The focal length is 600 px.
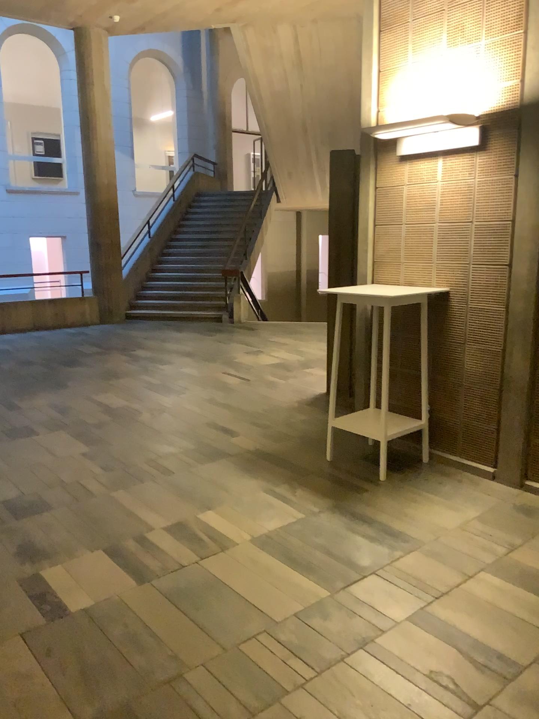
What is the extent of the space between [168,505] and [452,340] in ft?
6.76

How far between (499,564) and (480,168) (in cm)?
223

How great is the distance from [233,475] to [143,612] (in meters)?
1.47

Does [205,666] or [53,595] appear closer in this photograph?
[205,666]

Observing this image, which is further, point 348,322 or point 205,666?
point 348,322

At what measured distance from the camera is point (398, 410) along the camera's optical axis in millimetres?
4312

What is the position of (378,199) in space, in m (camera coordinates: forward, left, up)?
(4.20, -0.78, 1.07)

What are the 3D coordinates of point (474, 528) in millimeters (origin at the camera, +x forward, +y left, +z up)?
(3109, -1075, -920)

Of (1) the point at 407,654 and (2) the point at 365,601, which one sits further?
(2) the point at 365,601

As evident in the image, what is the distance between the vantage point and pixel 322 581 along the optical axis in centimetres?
265

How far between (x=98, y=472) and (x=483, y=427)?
248 centimetres

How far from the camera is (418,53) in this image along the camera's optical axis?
3.80m

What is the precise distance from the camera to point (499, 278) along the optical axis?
3549 millimetres

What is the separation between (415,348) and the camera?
410 centimetres

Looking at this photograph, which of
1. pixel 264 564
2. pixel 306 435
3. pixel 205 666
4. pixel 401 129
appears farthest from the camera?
pixel 306 435

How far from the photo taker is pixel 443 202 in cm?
379

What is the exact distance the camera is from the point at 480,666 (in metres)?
2.13

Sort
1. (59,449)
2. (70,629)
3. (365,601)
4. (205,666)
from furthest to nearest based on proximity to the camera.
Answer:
(59,449), (365,601), (70,629), (205,666)

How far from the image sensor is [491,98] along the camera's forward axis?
3.45 metres

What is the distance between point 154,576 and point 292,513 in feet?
2.94

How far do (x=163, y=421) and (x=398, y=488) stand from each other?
2123 mm

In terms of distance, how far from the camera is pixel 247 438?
4.53 meters

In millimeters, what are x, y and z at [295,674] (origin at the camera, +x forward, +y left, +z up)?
(2094, -93, -1132)
